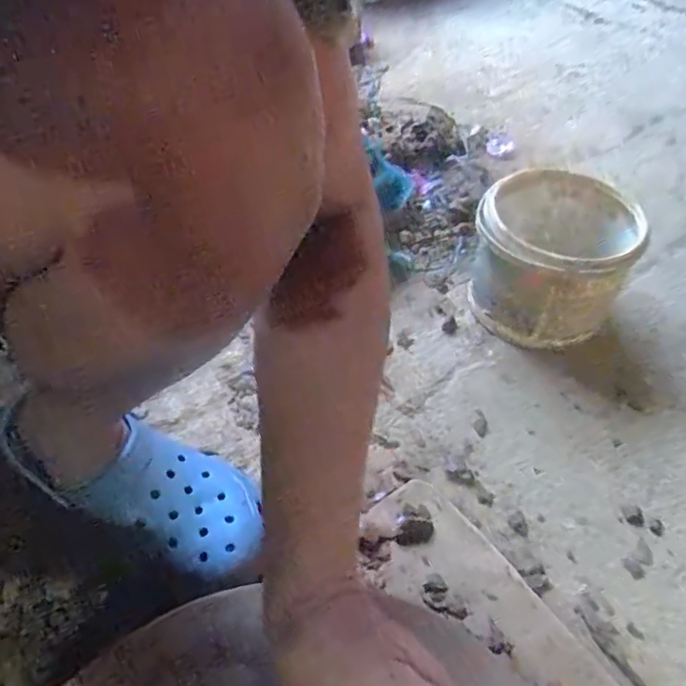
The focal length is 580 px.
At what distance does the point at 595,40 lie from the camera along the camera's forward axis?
1.29 metres

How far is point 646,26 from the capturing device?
1.27 meters

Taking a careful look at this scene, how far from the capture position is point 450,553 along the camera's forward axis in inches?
20.75

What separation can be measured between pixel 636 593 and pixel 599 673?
8.7 centimetres

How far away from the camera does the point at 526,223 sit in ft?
2.56

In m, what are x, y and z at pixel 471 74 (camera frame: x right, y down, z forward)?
(0.254, -0.526, 1.186)

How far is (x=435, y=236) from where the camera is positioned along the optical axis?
838mm

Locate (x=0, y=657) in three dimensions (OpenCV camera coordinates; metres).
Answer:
(-0.283, 0.261, 0.471)

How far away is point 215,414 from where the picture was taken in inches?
25.37

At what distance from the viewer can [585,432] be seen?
25.14 inches

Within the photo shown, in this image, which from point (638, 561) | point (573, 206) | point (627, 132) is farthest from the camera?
point (627, 132)

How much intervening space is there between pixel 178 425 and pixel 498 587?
0.36 meters

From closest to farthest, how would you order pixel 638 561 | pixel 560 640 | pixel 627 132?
pixel 560 640 → pixel 638 561 → pixel 627 132

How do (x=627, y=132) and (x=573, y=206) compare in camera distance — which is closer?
(x=573, y=206)

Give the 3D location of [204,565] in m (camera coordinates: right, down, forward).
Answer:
(-0.115, 0.186, 0.475)

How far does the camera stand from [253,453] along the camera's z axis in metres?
0.62

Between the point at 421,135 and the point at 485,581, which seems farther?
the point at 421,135

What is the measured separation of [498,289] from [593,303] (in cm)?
10.4

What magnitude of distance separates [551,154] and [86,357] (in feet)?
2.68

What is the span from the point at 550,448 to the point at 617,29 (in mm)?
1097

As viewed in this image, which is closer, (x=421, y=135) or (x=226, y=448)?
(x=226, y=448)

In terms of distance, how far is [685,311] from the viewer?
79.2 centimetres

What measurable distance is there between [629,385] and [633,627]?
0.29 meters
